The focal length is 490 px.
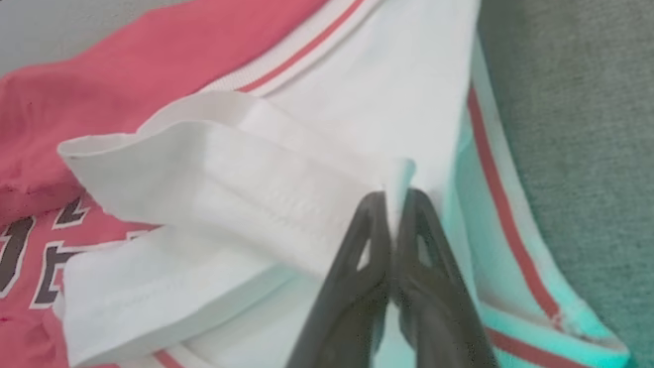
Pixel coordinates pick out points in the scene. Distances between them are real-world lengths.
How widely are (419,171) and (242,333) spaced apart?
0.068m

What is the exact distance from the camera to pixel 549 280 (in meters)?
0.099

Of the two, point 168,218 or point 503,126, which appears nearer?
point 503,126

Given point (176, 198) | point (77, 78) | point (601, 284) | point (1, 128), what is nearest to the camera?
point (601, 284)

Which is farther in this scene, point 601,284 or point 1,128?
point 1,128

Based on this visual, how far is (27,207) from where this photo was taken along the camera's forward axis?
0.219m

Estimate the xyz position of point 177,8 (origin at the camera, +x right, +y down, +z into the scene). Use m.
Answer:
(-0.059, -0.071, 0.202)

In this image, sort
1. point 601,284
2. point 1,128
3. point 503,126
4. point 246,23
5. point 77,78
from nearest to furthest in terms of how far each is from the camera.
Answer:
point 601,284 < point 503,126 < point 246,23 < point 77,78 < point 1,128

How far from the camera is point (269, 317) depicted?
0.135m

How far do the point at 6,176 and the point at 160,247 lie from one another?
0.356ft

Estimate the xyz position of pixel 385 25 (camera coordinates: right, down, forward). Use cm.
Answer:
(1.6, -4.3, 13.1)

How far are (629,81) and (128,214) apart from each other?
0.147 metres

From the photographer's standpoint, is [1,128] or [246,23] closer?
[246,23]

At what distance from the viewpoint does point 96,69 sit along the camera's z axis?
20.4cm

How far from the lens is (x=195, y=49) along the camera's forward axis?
18.7 centimetres

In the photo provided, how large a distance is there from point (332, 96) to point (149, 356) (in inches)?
3.65

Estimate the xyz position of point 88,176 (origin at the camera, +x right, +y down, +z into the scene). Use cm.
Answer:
(-7.2, -0.3, 15.8)

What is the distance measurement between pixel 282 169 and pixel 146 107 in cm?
8.0

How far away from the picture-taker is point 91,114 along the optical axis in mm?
203

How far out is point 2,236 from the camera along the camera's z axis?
0.235m

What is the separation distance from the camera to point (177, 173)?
0.147m

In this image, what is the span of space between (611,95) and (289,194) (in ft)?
0.279

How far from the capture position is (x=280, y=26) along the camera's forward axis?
0.162m
